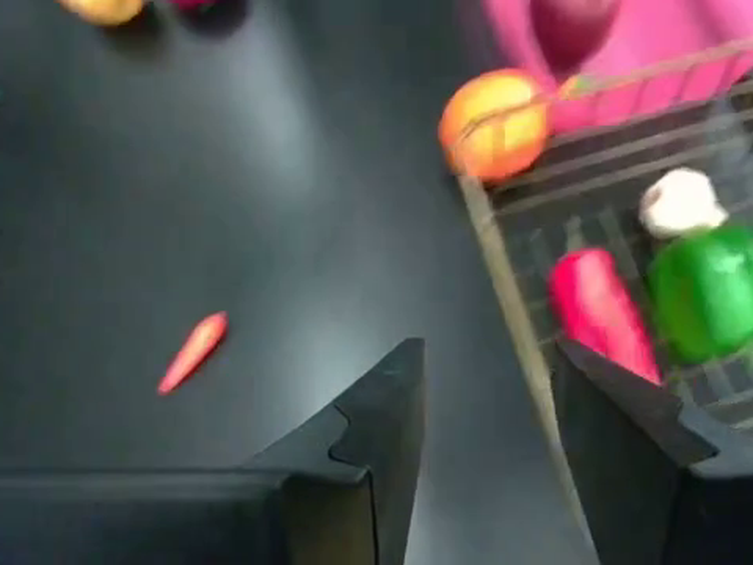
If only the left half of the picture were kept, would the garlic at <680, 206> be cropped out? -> Yes.
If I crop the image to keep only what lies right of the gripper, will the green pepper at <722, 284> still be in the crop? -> Yes.
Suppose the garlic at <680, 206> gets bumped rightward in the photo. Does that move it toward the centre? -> No.
